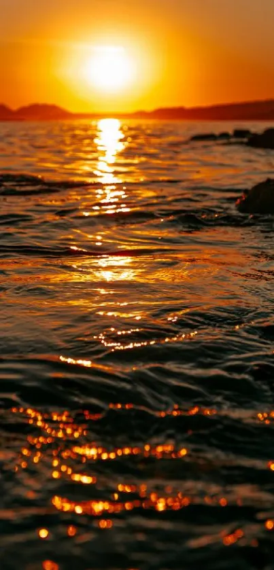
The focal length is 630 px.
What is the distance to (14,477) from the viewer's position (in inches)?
131

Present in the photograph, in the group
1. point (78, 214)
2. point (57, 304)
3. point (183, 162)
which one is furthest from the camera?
point (183, 162)

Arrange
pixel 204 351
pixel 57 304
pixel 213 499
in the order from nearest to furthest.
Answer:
pixel 213 499
pixel 204 351
pixel 57 304

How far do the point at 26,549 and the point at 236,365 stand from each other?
2467 mm

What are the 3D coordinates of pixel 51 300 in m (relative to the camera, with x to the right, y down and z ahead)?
(-0.91, 0.17, 6.63)

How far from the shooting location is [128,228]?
491 inches

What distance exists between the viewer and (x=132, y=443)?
146 inches

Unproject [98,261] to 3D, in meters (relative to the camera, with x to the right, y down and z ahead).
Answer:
(-0.55, -0.34, 9.05)

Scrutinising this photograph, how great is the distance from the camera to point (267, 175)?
23719 mm

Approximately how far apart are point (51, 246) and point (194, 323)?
4.95m

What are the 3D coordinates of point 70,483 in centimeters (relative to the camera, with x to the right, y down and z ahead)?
(-35, 104, 328)

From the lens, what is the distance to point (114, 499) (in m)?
3.16

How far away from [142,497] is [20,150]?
37.7 metres

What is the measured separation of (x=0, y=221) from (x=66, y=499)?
34.2 ft

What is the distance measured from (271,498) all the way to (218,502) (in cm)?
28

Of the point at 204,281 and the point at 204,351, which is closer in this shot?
the point at 204,351

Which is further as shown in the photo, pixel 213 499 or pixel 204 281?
pixel 204 281

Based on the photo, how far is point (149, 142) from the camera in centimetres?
6147

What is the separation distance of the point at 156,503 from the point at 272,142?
45.0m

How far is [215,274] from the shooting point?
807 cm

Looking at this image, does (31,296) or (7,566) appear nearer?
(7,566)

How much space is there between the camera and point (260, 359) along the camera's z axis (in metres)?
4.95

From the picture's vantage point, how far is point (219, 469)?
3438mm
